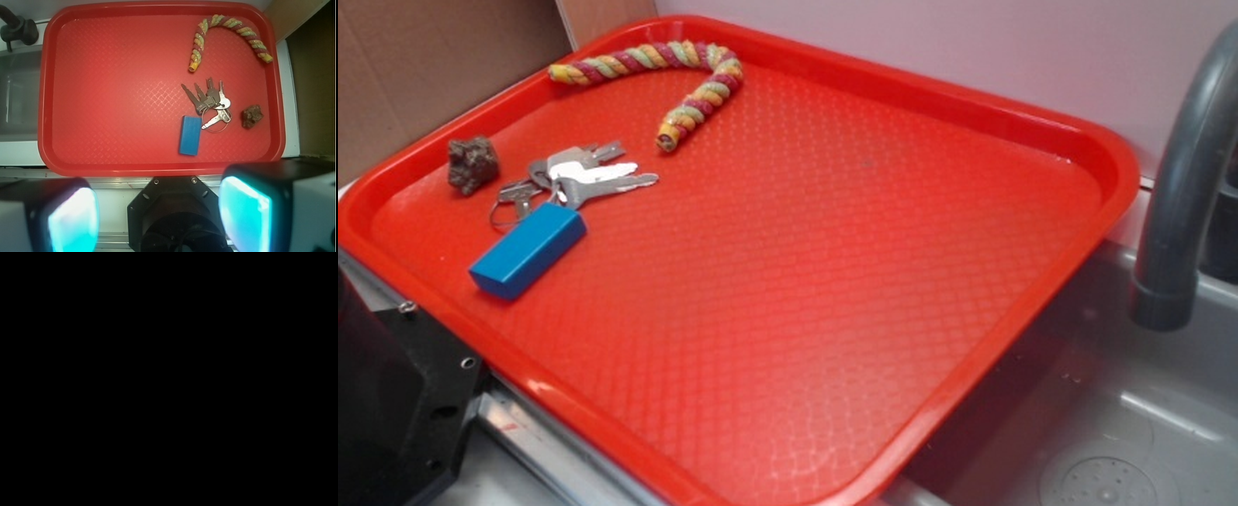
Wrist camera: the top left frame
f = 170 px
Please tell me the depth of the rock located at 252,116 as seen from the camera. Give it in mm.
Roughly 286mm.
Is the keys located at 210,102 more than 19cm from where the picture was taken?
yes
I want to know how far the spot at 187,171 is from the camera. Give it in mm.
It's about 279mm away.
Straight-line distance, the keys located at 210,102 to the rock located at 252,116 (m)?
About 0.073m, straight-line.
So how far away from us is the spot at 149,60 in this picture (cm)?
Around 30.8cm.
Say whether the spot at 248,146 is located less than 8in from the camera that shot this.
no
